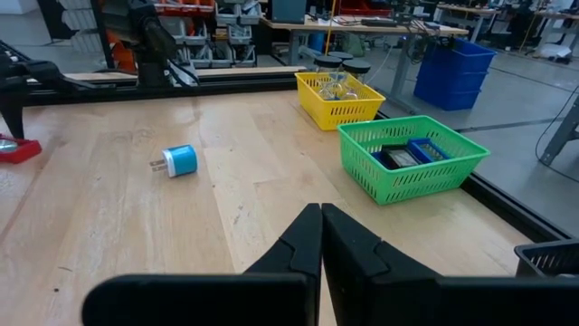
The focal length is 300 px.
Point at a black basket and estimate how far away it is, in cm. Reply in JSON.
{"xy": [547, 258], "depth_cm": 22.7}
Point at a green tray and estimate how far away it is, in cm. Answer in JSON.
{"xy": [393, 186], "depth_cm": 31.5}
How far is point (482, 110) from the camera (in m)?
2.899
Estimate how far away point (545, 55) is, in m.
4.565
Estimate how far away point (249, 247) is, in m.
0.273
